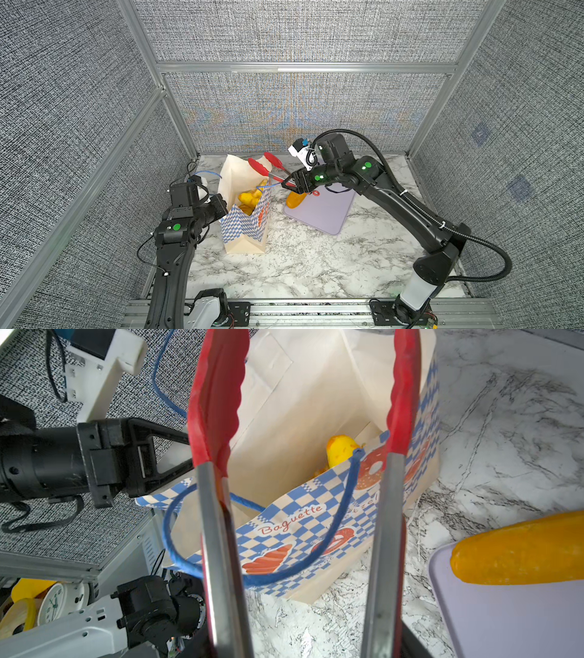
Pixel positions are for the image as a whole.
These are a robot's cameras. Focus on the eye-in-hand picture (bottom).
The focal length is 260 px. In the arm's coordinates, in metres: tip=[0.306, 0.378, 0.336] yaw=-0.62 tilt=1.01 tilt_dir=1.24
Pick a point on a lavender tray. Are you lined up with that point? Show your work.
Lavender tray: at (568, 639)
Where the gripper would land if lowered vertically: (399, 626)
Offset right in the image ≈ 0.174 m
Offset up in the image ≈ -0.013 m
Image right, in the arm's axes = (cos(yaw), sin(yaw)) = (cos(-0.62), sin(-0.62)) = (0.814, -0.581)
Image up, in the arm's axes = (-sin(yaw), cos(yaw)) = (0.581, 0.814)
Move = offset right × image right + offset up × image up = 0.174 × (0.814, -0.581) + (-0.013) × (0.581, 0.814) = (0.134, -0.112) m
New position = tip + move = (0.306, 0.378) + (0.134, -0.112) = (0.440, 0.266) m
Length of the move = √(0.134² + (-0.112)²) = 0.175 m
Lined up (within 0.02 m)? 0.175 ≥ 0.02, so no
